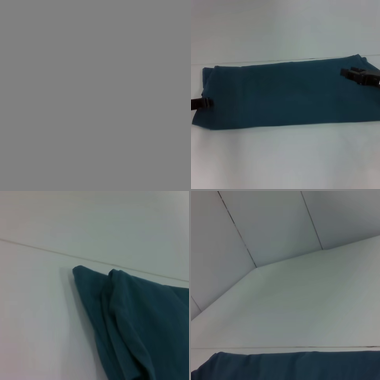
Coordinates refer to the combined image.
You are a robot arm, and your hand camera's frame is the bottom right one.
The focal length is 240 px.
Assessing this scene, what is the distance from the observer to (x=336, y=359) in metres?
0.392

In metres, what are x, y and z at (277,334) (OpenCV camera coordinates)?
(-0.018, 0.115, 0.553)

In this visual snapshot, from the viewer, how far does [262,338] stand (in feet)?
1.869

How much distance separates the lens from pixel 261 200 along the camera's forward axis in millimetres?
1066

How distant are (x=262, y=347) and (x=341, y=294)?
233 mm

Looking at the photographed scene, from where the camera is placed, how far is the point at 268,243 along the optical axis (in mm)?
1164

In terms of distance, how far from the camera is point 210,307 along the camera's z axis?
100.1 centimetres

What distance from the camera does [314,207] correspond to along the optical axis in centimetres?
96.2

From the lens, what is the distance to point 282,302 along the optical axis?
712 mm

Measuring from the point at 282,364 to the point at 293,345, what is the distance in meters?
0.053

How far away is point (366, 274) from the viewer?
638 millimetres

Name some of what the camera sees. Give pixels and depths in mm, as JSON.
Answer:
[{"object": "pale panelled wall", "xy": [275, 226], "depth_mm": 1099}, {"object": "shirt", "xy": [306, 366], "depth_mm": 410}]

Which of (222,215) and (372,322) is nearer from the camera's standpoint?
(372,322)

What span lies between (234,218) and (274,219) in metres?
0.229

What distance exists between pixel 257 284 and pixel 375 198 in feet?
1.814

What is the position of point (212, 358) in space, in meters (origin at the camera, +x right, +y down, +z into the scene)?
(-0.179, 0.177, 0.584)

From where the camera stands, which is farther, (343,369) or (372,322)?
(372,322)

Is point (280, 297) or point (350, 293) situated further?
point (280, 297)
